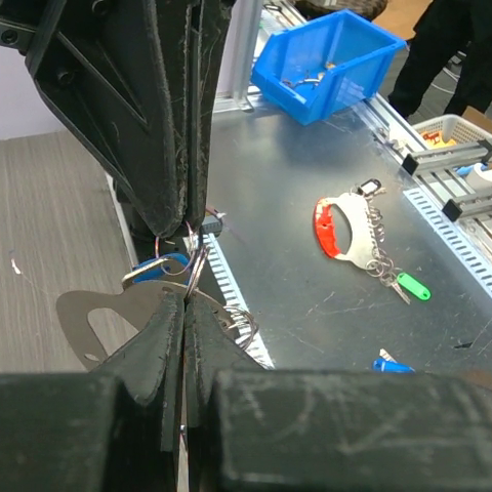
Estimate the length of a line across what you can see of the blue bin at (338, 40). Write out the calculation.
Real span: about 23.1 cm
Edge pixels: (274, 34), (372, 94)
Apparent span = sqrt((372 - 274)^2 + (94 - 34)^2) = 115 px
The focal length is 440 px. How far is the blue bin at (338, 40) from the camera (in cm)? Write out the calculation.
Distance = focal length * real span / apparent span = 440 * 23.1 / 115 = 88.4 cm
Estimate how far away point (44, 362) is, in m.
0.52
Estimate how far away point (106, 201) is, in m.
0.69
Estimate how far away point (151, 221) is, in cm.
15.9
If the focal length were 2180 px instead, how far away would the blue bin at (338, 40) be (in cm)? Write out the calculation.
Distance = focal length * real span / apparent span = 2180 * 23.1 / 115 = 437.9 cm
